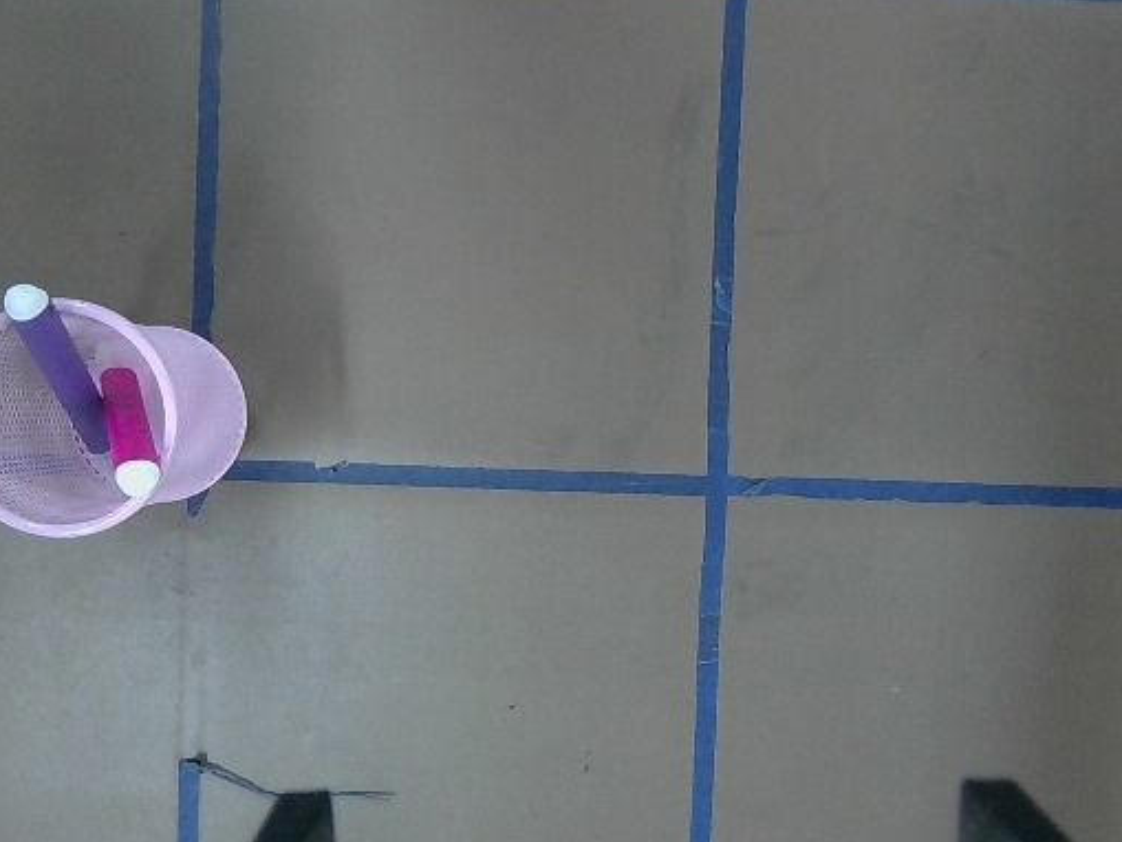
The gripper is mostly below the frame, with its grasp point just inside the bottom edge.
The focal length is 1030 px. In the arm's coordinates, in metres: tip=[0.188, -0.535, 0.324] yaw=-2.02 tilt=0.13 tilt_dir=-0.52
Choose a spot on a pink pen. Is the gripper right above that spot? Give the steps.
Pink pen: pixel (126, 417)
Spot straight below the gripper: (587, 573)
Error right in the image ≈ -0.176 m
Error up in the image ≈ 0.075 m
Image right, in the arm's axes = (cos(yaw), sin(yaw)) = (cos(-2.02), sin(-2.02)) = (-0.434, -0.901)
Image up, in the arm's axes = (-sin(yaw), cos(yaw)) = (0.901, -0.434)
Move = error right * image right + error up * image up = -0.176 * (-0.434, -0.901) + 0.075 * (0.901, -0.434) = (0.144, 0.126) m
Target = tip + move = (0.188, -0.535) + (0.144, 0.126) = (0.332, -0.409) m
Distance to move = sqrt(0.144^2 + 0.126^2) = 0.191 m
Lined up (within 0.02 m)? 0.191 >= 0.02, so no
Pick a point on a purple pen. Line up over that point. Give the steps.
Purple pen: pixel (42, 333)
Spot straight below the gripper: (587, 573)
Error right in the image ≈ -0.191 m
Error up in the image ≈ 0.103 m
Image right, in the arm's axes = (cos(yaw), sin(yaw)) = (cos(-2.02), sin(-2.02)) = (-0.434, -0.901)
Image up, in the arm's axes = (-sin(yaw), cos(yaw)) = (0.901, -0.434)
Move = error right * image right + error up * image up = -0.191 * (-0.434, -0.901) + 0.103 * (0.901, -0.434) = (0.176, 0.127) m
Target = tip + move = (0.188, -0.535) + (0.176, 0.127) = (0.364, -0.408) m
Distance to move = sqrt(0.176^2 + 0.127^2) = 0.217 m
Lined up to begin with (within 0.02 m)? 0.217 >= 0.02, so no
